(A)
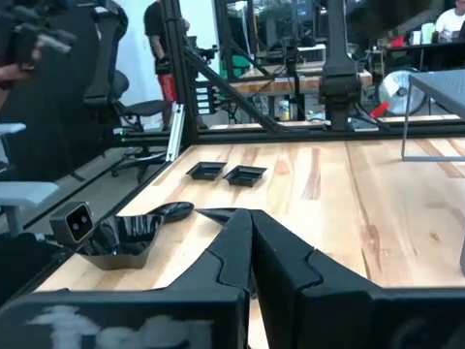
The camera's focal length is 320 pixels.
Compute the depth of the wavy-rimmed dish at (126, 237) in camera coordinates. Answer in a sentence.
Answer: It's 16.9 inches away.
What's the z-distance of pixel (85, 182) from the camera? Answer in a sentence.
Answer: Pixel (85, 182) sits about 109.2 inches away.
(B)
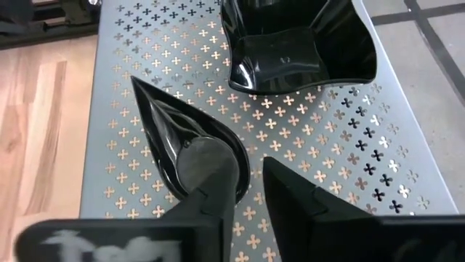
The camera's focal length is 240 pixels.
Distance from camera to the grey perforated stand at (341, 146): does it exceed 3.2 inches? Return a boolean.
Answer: True
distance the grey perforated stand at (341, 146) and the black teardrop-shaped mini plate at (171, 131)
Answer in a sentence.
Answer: It's about 4.3 inches.
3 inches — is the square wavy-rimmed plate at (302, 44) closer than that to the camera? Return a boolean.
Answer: False
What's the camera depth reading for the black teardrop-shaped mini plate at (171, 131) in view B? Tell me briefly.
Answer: 5.4 inches or so.
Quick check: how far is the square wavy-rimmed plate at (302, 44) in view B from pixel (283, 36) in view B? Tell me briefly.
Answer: Approximately 0.6 inches.
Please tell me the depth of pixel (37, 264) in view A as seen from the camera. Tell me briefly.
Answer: About 17.0 inches from the camera.
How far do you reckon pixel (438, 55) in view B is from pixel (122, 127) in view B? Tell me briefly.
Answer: roughly 59.0 inches
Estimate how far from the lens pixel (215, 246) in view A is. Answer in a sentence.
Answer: Its depth is about 3.0 inches.
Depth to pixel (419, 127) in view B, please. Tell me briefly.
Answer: Close to 6.0 inches.
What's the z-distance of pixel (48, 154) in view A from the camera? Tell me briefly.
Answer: 103.9 inches or so.
